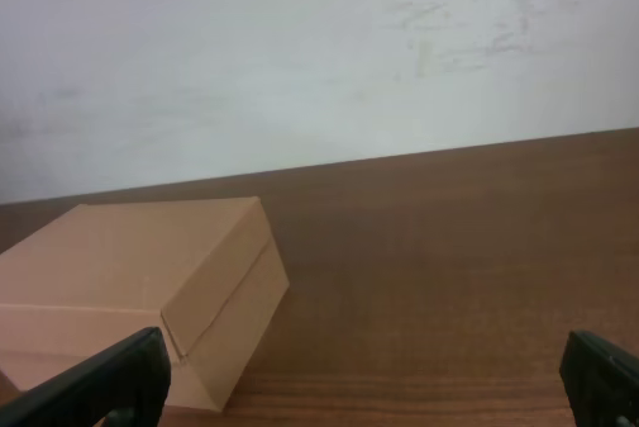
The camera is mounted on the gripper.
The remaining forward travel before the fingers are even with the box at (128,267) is 6 in.
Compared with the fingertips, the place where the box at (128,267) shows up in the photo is higher.
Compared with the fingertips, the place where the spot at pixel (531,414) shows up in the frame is lower.
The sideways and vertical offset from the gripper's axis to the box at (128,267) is 7 in left and 4 in down.
